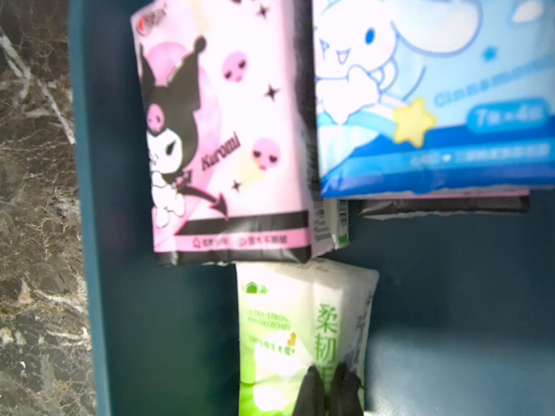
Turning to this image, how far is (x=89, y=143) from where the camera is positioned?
9.1cm

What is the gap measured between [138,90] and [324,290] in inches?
3.23

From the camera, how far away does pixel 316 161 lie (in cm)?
7.6

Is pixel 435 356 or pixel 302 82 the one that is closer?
pixel 302 82

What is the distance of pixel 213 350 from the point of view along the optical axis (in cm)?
11.7

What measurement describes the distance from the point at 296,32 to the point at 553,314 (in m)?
0.126

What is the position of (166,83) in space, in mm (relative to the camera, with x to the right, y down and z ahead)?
(-29, -32, 85)

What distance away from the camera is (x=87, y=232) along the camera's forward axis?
90 mm

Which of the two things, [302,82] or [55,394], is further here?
[55,394]

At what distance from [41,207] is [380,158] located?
222 millimetres

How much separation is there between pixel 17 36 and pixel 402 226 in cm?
25.6

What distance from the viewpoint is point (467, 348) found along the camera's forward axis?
0.336ft

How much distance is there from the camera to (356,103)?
2.52 inches

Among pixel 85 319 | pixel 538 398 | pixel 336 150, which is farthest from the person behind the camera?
pixel 85 319

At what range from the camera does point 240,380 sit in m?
0.126

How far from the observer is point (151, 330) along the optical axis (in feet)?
0.325

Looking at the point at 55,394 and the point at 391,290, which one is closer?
the point at 391,290

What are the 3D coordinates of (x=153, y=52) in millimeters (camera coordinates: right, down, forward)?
(-33, -40, 87)

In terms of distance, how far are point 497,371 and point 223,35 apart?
144 mm

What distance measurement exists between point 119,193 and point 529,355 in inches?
6.05

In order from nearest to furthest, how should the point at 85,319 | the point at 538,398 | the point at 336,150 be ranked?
the point at 336,150 → the point at 538,398 → the point at 85,319

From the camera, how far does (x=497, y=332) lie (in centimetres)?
9.8

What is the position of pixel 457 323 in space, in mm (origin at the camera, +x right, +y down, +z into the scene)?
(73, 44, 104)
